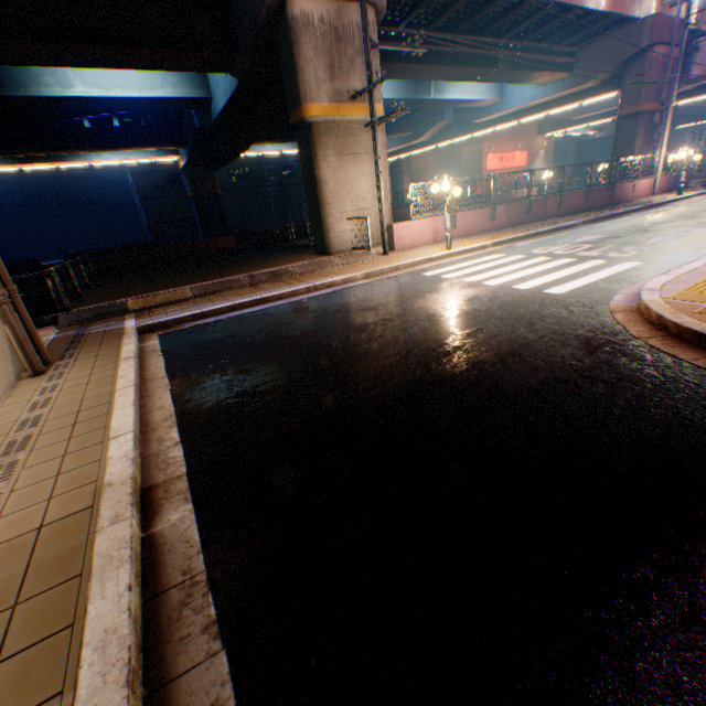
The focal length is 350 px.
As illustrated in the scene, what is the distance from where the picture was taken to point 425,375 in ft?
14.7

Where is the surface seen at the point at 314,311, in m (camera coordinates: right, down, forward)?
(-0.86, -0.93, 7.96)

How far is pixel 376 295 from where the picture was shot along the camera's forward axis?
340 inches

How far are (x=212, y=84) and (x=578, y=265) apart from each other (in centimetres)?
1909

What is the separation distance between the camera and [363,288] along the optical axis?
9.49 m

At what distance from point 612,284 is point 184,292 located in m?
10.6

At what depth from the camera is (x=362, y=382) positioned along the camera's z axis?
4.53 m

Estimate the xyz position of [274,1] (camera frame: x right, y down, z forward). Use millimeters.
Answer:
(-2398, -10684, 10734)

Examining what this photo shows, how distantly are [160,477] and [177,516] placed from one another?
0.63m

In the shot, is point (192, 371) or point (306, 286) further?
point (306, 286)

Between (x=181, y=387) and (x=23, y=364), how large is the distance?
328 centimetres

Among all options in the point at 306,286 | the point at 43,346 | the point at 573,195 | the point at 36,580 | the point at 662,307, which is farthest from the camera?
the point at 573,195

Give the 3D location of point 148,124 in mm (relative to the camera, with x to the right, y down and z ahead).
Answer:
(-15027, -16809, 25922)

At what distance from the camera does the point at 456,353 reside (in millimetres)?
4965

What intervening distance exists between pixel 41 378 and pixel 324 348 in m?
4.48

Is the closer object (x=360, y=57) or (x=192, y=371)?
(x=192, y=371)

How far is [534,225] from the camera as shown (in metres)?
15.7

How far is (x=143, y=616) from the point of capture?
82.2 inches

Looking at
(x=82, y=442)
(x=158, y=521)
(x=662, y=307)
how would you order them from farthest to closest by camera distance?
(x=662, y=307) > (x=82, y=442) > (x=158, y=521)

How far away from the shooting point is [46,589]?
83.9 inches

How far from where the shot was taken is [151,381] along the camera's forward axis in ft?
17.8

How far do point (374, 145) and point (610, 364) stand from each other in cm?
1032

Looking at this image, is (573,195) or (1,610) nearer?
(1,610)
